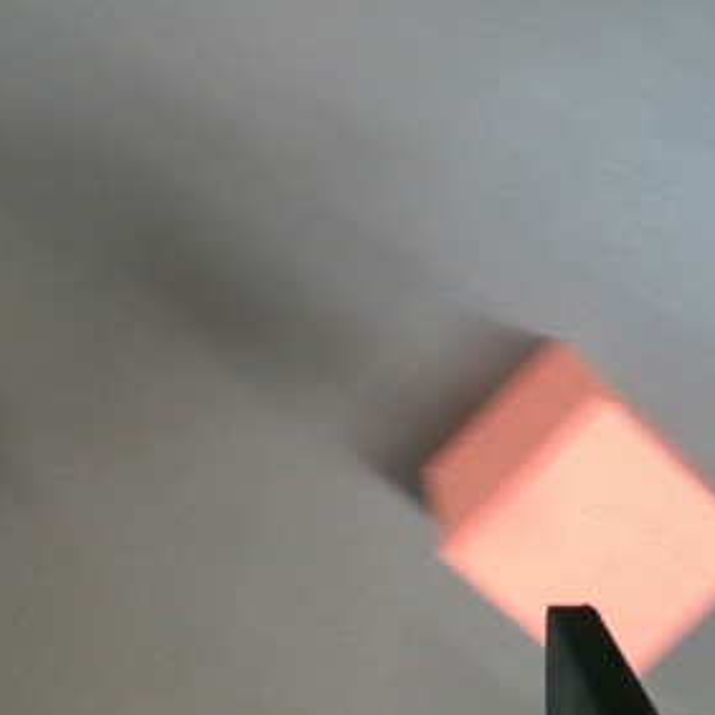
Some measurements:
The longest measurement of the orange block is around 3.3 inches.
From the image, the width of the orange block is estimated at 2.3 inches.
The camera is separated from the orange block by 9.6 inches.
